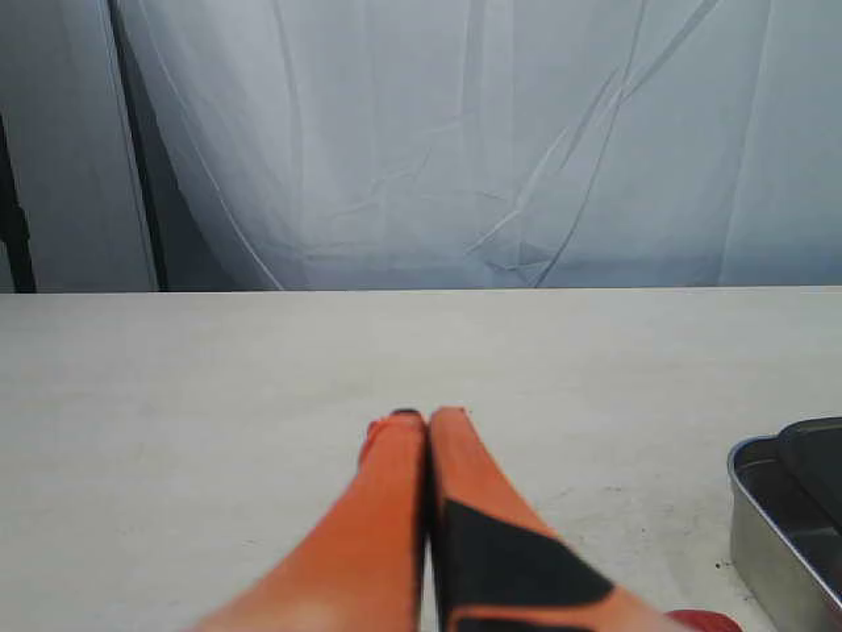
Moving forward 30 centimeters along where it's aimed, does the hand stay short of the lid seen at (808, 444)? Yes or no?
no
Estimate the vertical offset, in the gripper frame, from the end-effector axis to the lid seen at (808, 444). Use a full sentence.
The up/down move of the end effector in its own frame that lines it up with the lid seen at (808, 444) is 13.9 centimeters down.
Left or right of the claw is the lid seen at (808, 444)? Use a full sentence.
Aligning the TCP with the lid seen at (808, 444) requires a shift to the right.
